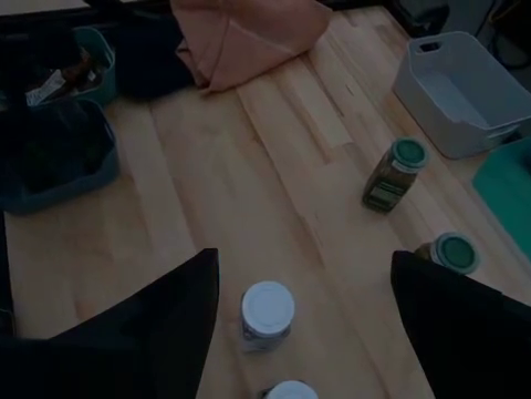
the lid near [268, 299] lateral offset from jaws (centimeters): 1.9 to the left
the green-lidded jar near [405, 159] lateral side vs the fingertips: right
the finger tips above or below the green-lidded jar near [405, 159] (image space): below
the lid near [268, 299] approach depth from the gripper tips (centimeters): 16.2
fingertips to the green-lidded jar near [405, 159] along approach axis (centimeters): 30.3
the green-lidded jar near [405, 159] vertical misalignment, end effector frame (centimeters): 4.3 down
